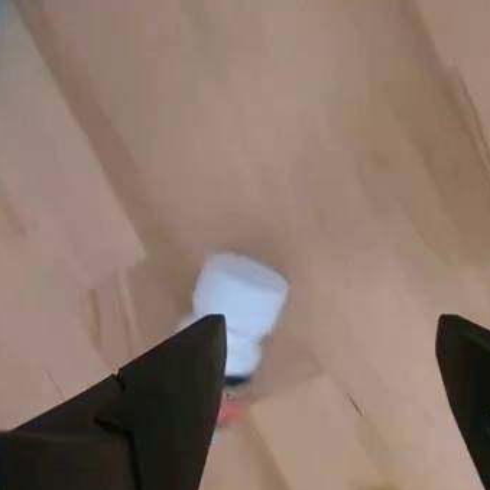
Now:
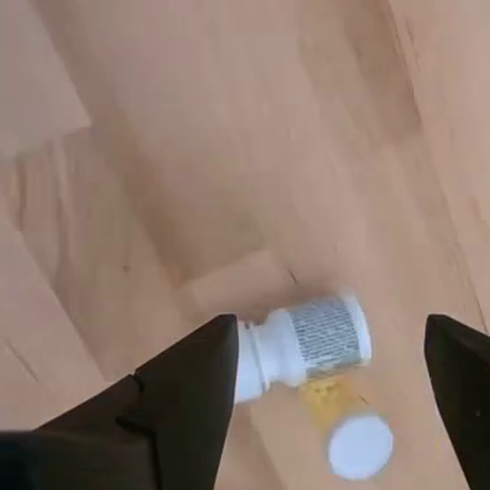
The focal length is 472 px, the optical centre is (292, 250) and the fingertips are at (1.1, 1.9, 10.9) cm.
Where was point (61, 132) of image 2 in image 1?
[123, 265]
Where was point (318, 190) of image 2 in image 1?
[381, 316]
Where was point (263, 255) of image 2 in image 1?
[321, 380]
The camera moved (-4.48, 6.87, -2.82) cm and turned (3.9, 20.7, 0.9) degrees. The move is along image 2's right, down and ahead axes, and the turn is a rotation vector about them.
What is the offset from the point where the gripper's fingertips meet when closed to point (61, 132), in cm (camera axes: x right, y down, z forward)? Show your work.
Same point in image 1: (123, 265)
Lens distortion: small
With the camera's turn undone = (123, 265) rotated by (-3.9, -20.7, -0.9) degrees = (-111, 310)
Disparity in y = 310 - 132 = 178 px
Pixels from centre = 310 - 250 = 60 px
Depth = (focal length × move down - pixels from centre × move ahead) / disparity = (472 × 6.87 - 60 × (-2.82)) / 178 = (3242.64 - (-169.2)) / 178 = 3411.84 / 178 = 19.2 cm
Right of the camera = (x - centre x) × depth / focal length = (61 - 292) × 19.2 / 472 = -9.4 cm
Down from the camera = (y - centre y) × depth / focal length = (132 - 250) × 19.2 / 472 = -4.8 cm
Offset = (right, down, depth) - fingertips = (-9.4, -4.8, 19.2) - (1.1, 1.9, 10.9) = (-10.5, -6.7, 8.3) cm
If I closed now, would that point be between the fingertips? no
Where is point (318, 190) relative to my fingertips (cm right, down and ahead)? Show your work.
Same point in image 1: (381, 316)
Lens distortion: small
With the camera's turn undone = (381, 316) rotated by (-3.9, -20.7, -0.9) degrees = (210, 349)
Disparity in y = 349 - 190 = 159 px
Pixels from centre = 349 - 250 = 99 px
Depth = (focal length × move down - pixels from centre × move ahead) / disparity = (472 × 6.87 - 99 × (-2.82)) / 159 = (3242.64 - (-279.18)) / 159 = 3521.82 / 159 = 22.1 cm
Right of the camera = (x - centre x) × depth / focal length = (318 - 292) × 22.1 / 472 = 1.2 cm
Down from the camera = (y - centre y) × depth / focal length = (190 - 250) × 22.1 / 472 = -2.8 cm
Offset = (right, down, depth) - fingertips = (1.2, -2.8, 22.1) - (1.1, 1.9, 10.9) = (0.1, -4.7, 11.2) cm
If I closed now, would that point be between the fingertips? no
